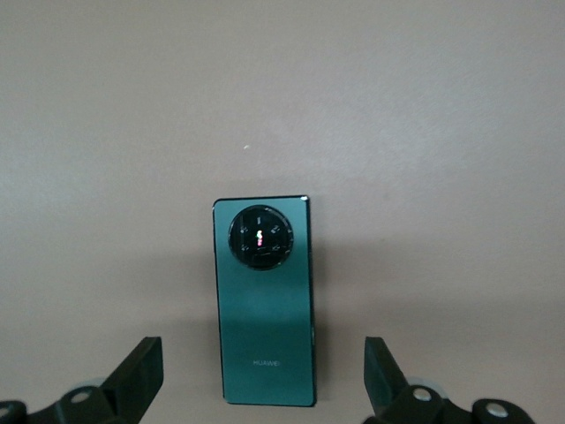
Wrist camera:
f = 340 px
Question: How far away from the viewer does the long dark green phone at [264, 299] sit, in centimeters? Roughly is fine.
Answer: 25 centimeters

